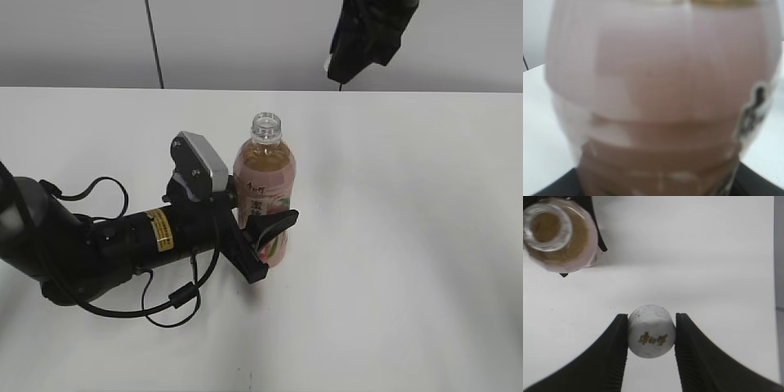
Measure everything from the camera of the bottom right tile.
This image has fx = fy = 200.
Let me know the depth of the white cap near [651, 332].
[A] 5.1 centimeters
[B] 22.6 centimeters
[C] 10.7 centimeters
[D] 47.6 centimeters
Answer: [C] 10.7 centimeters
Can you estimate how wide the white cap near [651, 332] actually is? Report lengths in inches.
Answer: 1.0 inches
